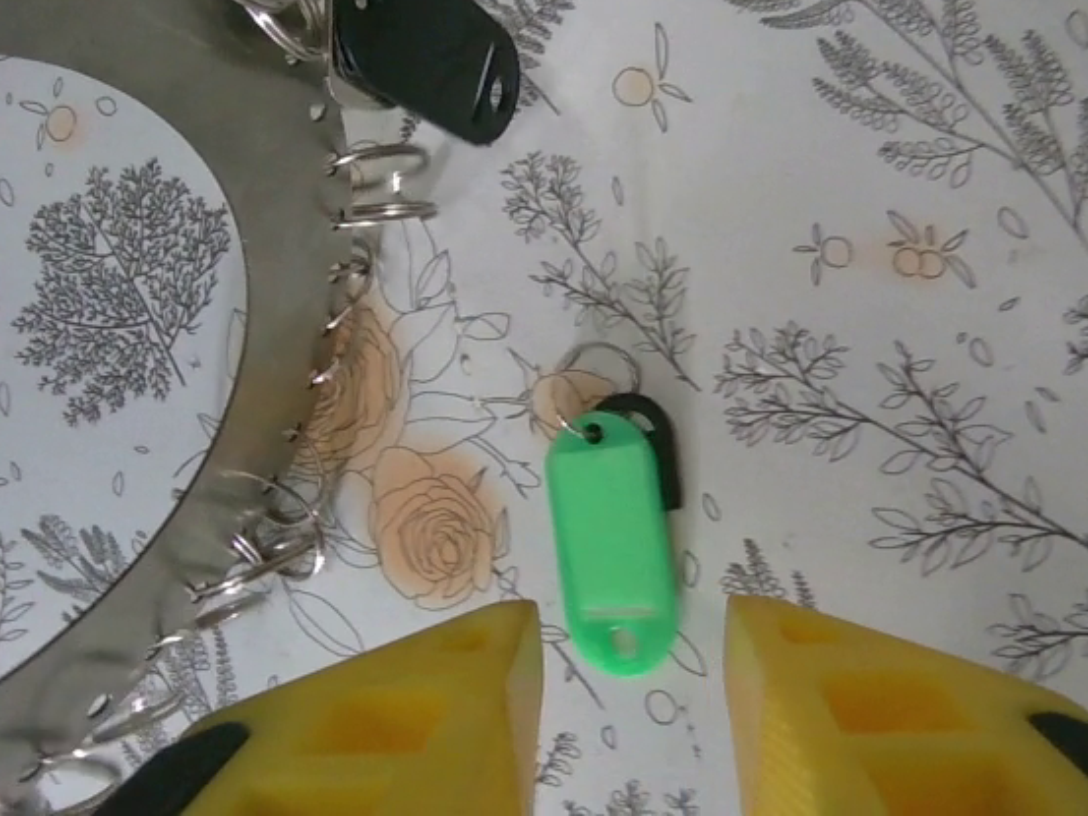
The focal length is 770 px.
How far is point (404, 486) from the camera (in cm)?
15.7
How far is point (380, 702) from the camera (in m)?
0.071
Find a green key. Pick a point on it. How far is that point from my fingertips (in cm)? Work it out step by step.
Where the fingertips would meet: pixel (635, 636), depth ≈ 9.3 cm
Green key: pixel (612, 541), depth ≈ 14.0 cm
Forward = object depth - fingertip depth = 14.0 - 9.3 = 4.7 cm
Right of the fingertips ≈ -0.3 cm
Down from the fingertips ≈ 0.1 cm
Total distance = √(forward² + right² + down²) = √(4.7² + (-0.3)² + 0.1²) = 4.7 cm
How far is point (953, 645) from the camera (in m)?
0.132
